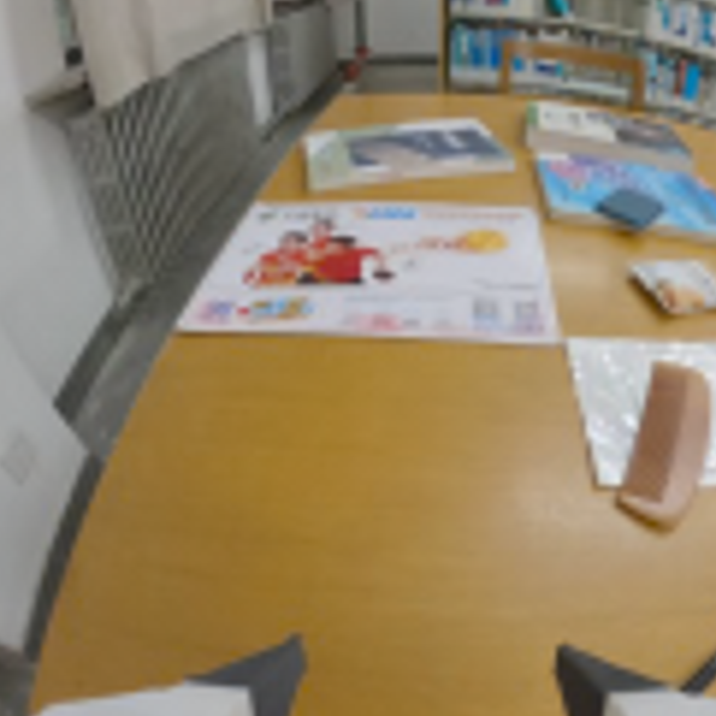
Operator: Please report the distance between the lens and the spot at pixel (192,275). Answer in mm. Answer in JSON.
Robot: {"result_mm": 1898}
Operator: Distance between the spot at pixel (192,275) and the tabletop at (381,517) please
Answer in mm. Answer in JSON.
Robot: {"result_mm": 1790}
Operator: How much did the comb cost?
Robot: The photo can't show that.
Operator: please estimate depth for the tabletop at (381,517)
Answer in mm. Answer in JSON.
Robot: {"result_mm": 282}
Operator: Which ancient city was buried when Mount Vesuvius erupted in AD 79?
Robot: Pompeii was buried by the eruption of Mount Vesuvius in AD 79.
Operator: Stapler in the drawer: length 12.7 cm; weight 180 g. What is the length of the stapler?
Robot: 12.7 cm.
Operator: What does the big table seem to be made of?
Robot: Wood, or a wood-look material.
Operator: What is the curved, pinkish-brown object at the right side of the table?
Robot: A comb.
